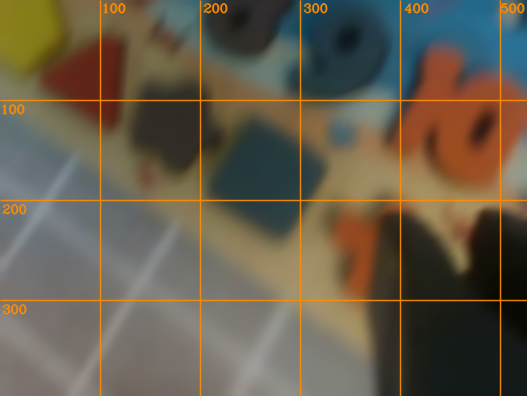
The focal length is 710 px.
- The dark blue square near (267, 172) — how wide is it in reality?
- 36 mm
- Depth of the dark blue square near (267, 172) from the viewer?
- 264 mm
